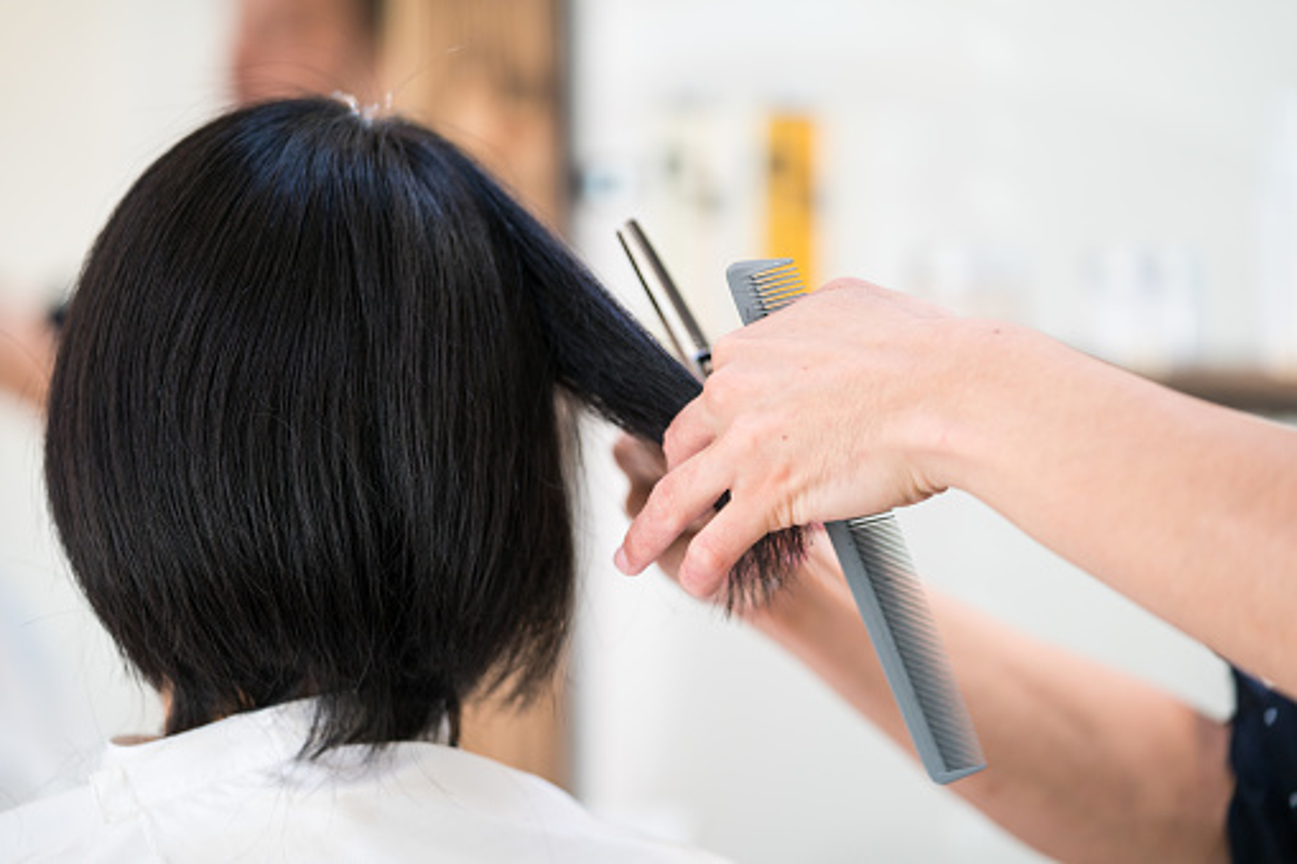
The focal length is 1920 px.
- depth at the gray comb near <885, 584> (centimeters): 57.4
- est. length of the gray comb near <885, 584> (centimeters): 16.4
